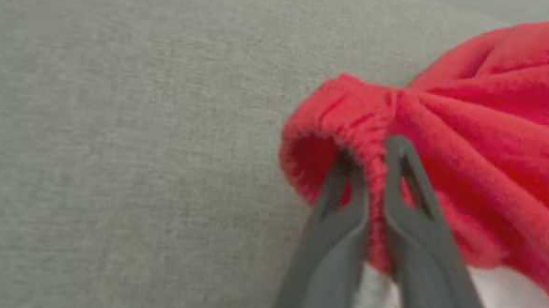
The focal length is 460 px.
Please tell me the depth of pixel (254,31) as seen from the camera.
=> 25.0 cm.
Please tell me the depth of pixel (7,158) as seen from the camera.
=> 17.9 cm.
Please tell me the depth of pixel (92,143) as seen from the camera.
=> 18.9 cm.
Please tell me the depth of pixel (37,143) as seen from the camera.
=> 18.5 cm.
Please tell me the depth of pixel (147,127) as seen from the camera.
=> 19.7 cm.
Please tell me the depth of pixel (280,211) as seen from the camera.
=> 18.7 cm.
